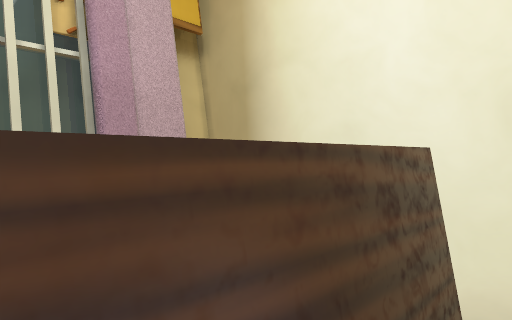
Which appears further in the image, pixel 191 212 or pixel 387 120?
pixel 387 120

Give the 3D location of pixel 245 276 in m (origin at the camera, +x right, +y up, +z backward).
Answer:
(-0.008, -0.093, -0.292)

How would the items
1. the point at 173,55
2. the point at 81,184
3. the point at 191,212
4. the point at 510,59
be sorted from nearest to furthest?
the point at 81,184, the point at 191,212, the point at 510,59, the point at 173,55

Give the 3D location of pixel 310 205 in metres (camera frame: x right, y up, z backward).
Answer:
(0.056, -0.047, -0.376)

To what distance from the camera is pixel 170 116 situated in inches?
66.99

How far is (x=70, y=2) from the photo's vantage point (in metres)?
1.562

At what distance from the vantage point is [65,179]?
20.4cm

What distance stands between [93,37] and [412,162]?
1358mm

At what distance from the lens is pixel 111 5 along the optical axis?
1555 mm

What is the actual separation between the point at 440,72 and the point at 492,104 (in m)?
0.211

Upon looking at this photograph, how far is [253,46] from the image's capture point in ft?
6.426

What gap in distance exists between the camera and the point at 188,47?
7.266 feet

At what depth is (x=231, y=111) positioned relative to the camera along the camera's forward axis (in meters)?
2.078

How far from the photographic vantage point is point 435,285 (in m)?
0.602

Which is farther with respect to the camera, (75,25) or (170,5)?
(170,5)

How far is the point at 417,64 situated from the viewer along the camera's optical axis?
4.581 feet

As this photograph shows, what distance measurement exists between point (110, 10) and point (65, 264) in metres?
1.602

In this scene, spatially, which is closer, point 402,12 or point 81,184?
point 81,184

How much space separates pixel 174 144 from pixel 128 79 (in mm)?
1418

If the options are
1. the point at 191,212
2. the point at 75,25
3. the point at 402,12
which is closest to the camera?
the point at 191,212

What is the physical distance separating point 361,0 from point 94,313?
1.633 meters

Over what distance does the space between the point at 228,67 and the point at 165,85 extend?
49.7cm

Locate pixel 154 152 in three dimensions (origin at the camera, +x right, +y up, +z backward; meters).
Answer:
(-0.070, 0.005, -0.250)
